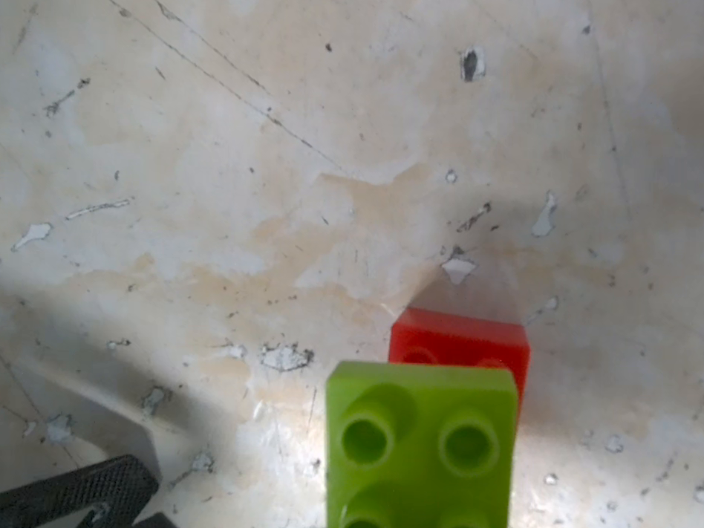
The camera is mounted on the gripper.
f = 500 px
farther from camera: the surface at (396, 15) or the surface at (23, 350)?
the surface at (23, 350)

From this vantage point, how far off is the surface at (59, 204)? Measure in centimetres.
15cm

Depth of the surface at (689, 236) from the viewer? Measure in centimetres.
11cm

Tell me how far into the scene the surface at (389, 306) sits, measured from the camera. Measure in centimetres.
13cm

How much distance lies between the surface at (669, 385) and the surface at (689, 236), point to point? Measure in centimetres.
3cm

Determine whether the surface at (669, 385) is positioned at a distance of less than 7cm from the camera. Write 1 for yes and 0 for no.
0

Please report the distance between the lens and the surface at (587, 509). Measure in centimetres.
12cm

